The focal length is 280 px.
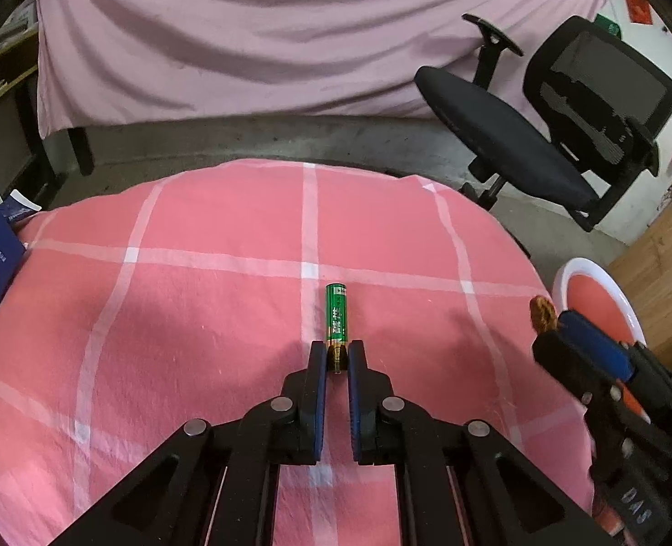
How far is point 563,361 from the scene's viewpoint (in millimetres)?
90

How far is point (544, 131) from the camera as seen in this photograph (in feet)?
2.530

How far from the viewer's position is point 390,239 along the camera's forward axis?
17.9 cm

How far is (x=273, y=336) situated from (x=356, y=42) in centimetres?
83.9

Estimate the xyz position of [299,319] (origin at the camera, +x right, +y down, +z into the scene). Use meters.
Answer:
(-0.018, 0.023, 0.138)

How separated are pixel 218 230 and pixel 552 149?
0.714 m

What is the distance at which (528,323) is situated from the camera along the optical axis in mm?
169

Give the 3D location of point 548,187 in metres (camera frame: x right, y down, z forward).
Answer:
(0.347, -0.141, 0.343)

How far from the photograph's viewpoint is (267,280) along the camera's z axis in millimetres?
145

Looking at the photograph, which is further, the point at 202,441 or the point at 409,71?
the point at 409,71

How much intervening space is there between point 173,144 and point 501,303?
1.101 meters

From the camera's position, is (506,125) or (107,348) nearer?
(107,348)

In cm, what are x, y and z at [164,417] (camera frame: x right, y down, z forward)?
(-7.1, 6.0, 8.9)

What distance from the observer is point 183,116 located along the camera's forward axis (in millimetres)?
671

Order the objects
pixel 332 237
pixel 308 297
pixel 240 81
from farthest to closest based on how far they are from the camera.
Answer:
pixel 240 81
pixel 332 237
pixel 308 297

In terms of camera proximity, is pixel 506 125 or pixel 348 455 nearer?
pixel 348 455

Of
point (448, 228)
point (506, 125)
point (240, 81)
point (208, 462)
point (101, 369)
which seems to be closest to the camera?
point (208, 462)

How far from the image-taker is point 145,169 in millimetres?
841

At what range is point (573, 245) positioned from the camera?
1.258 m

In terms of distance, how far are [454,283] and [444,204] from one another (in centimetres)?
7.5

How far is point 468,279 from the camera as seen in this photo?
179 millimetres

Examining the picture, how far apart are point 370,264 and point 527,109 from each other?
1077mm

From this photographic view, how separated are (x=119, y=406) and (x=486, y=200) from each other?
881 millimetres
